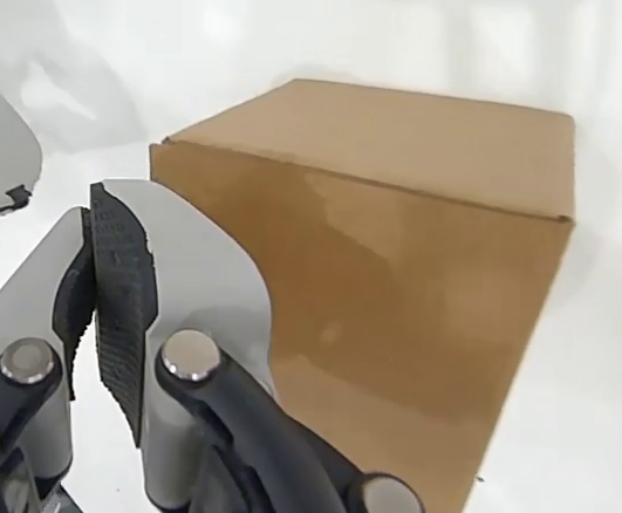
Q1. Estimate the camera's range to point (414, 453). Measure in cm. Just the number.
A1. 14

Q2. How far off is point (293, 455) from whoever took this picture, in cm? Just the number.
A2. 8

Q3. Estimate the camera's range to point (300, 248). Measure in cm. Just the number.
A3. 13

